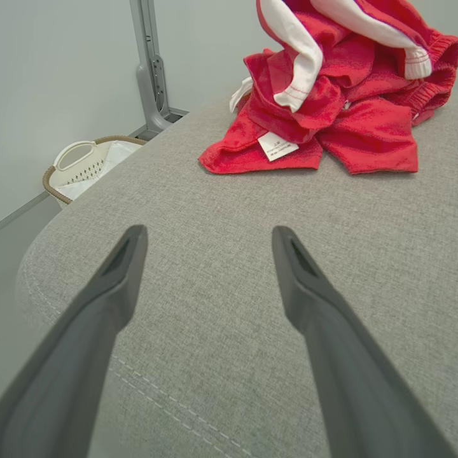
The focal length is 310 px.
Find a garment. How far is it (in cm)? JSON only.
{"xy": [340, 95], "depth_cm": 24.7}
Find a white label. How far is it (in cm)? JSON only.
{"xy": [277, 145], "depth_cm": 25.7}
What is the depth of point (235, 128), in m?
0.281
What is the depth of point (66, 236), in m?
0.240
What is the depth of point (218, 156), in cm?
26.6
